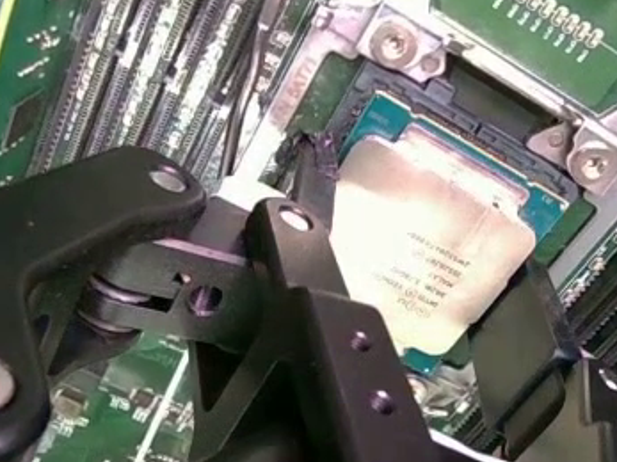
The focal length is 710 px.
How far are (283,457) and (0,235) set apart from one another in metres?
0.042

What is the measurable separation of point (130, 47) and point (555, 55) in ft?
0.269

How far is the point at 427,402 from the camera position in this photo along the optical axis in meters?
0.175

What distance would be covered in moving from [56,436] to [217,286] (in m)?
0.118

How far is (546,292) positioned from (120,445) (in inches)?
5.01

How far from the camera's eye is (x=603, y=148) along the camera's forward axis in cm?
13.6

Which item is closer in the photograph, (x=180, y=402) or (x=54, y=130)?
(x=54, y=130)

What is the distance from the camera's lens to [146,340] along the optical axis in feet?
0.589

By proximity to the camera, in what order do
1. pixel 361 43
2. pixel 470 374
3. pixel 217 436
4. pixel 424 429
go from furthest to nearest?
pixel 470 374, pixel 361 43, pixel 217 436, pixel 424 429

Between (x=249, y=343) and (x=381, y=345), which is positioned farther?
(x=249, y=343)

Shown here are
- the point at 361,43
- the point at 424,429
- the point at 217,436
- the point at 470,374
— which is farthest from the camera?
the point at 470,374

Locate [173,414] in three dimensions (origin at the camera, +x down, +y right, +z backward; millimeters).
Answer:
(50, -36, -191)

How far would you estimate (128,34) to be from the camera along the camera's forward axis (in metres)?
0.141

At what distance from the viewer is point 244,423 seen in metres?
0.098

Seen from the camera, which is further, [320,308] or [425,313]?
[425,313]

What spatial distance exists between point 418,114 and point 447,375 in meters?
0.067

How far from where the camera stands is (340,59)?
14.0 centimetres

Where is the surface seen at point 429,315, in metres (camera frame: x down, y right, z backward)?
(0.019, 0.027, -0.152)

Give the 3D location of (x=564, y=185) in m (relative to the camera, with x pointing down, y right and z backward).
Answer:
(-0.009, 0.053, -0.144)

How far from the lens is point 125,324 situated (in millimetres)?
109

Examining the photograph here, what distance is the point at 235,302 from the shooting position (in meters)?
0.111

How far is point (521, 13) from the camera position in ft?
0.433
